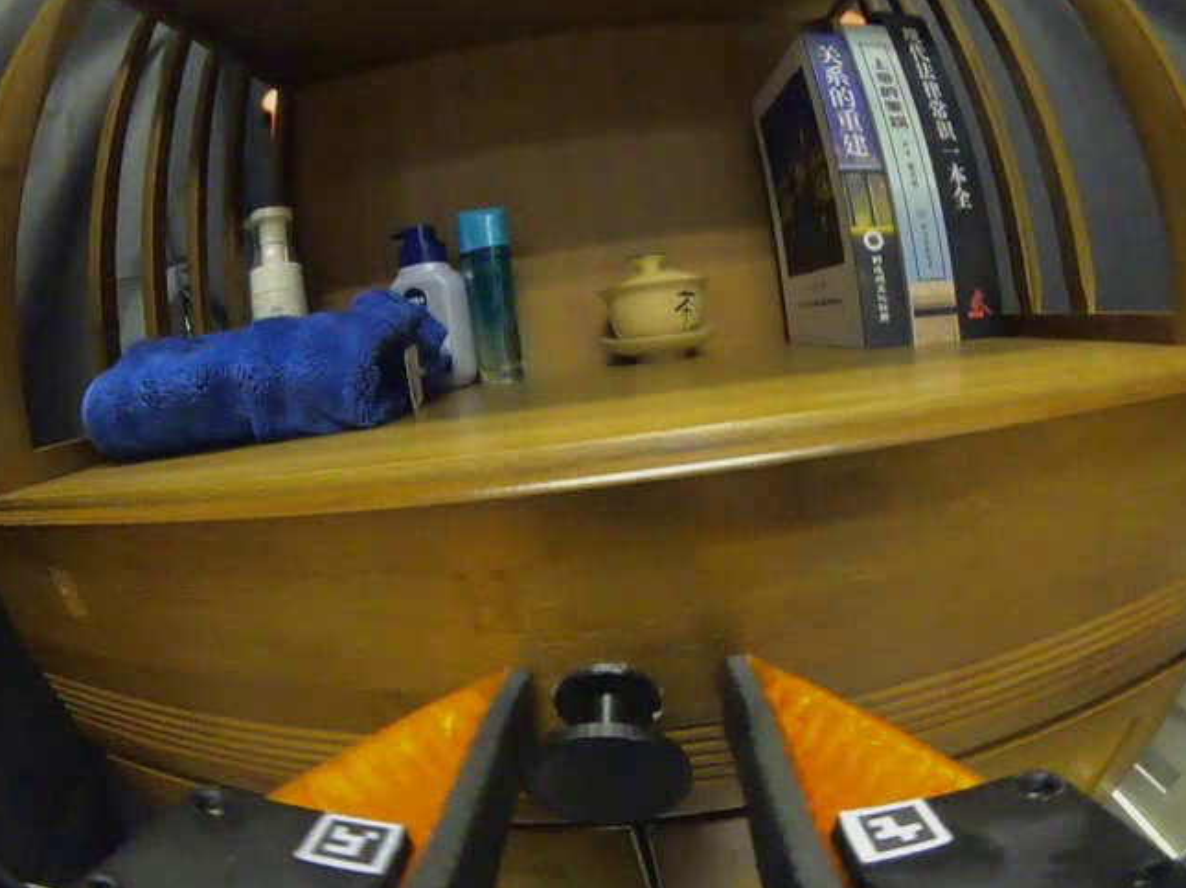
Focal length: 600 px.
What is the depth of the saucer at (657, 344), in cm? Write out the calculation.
Physical size ≈ 7.2 cm
Edge pixels: (608, 349), (707, 338)
Size in pixels = √((707 - 608)² + (349 - 338)²) = 100 px
Distance = focal length × physical size / size in pixels = 600 × 7.2 / 100 = 43.2 cm
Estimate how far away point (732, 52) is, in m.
0.45
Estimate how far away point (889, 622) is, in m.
0.15
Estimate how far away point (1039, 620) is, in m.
0.15
